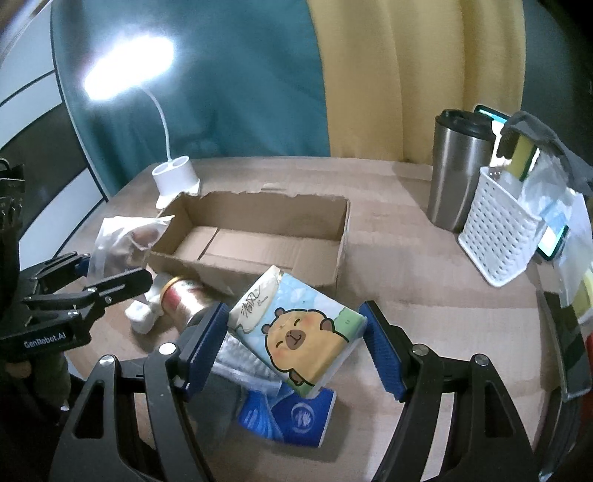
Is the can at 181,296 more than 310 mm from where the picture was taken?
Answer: No
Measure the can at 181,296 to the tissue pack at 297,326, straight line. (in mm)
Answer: Looks like 153 mm.
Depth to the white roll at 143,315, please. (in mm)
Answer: The camera is 218 mm from the white roll at 143,315.
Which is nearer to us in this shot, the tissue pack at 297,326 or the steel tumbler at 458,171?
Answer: It's the tissue pack.
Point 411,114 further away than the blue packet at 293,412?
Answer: Yes
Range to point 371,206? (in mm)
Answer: The camera is 343 mm from point 371,206.
